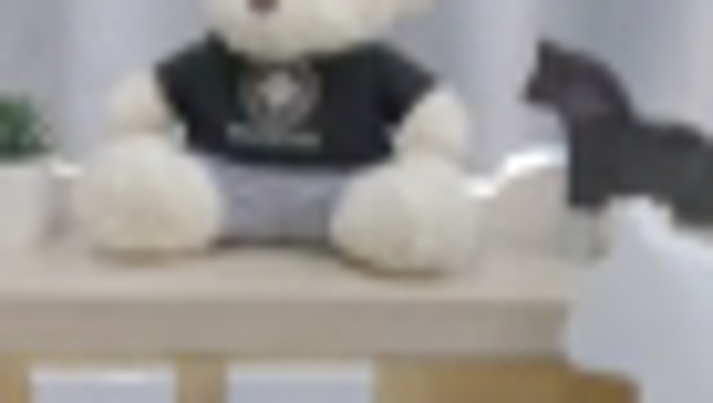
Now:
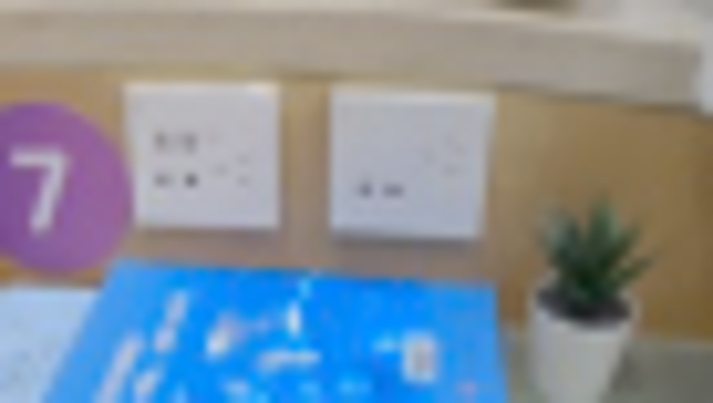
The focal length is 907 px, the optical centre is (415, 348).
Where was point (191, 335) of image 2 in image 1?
out of view
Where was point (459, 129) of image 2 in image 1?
[345, 399]
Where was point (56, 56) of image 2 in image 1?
out of view
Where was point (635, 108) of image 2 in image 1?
[505, 363]
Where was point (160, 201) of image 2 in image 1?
out of view
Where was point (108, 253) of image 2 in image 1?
out of view
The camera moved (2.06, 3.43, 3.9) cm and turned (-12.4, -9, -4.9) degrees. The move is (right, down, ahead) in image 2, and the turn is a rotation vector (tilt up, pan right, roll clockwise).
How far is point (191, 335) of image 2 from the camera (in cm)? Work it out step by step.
Same point in image 1: out of view, so can't triangulate
Estimated depth ≈ 48.3 cm
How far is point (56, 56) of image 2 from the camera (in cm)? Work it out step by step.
Same point in image 1: out of view, so can't triangulate
Estimated depth ≈ 46.7 cm
